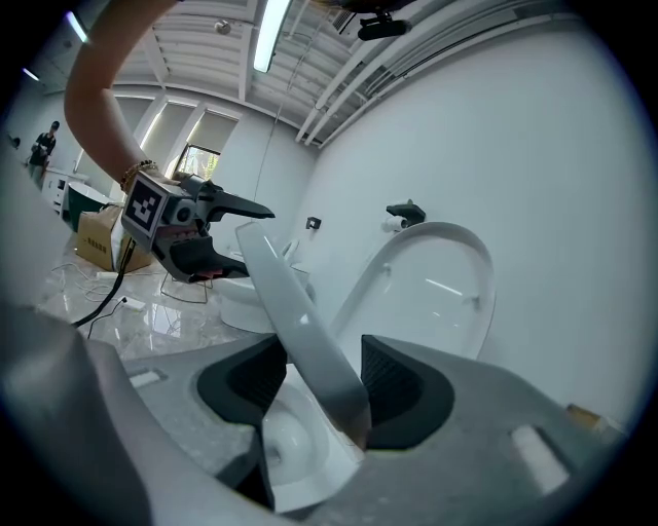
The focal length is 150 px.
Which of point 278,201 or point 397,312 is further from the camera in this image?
point 278,201

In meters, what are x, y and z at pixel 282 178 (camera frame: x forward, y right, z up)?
(2.308, -0.696, 1.309)

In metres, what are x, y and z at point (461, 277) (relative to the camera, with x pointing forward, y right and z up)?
(0.301, 0.326, -0.046)

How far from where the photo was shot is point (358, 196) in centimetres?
128.1

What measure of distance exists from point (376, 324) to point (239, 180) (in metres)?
2.657

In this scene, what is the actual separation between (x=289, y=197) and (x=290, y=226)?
474 mm

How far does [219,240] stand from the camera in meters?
2.189

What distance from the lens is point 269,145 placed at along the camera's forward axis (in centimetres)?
211.9

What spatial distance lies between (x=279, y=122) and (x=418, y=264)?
9.951ft

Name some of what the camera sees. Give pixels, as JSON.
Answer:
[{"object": "seat", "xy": [298, 318]}]

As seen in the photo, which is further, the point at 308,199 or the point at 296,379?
the point at 308,199

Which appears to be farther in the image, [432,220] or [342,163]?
[342,163]

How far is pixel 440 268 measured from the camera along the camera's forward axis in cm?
35.5

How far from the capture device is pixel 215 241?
7.113ft

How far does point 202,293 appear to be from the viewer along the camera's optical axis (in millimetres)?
1155

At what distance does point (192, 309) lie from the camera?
915mm

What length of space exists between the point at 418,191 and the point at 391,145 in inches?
27.57

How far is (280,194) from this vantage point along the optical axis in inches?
92.67
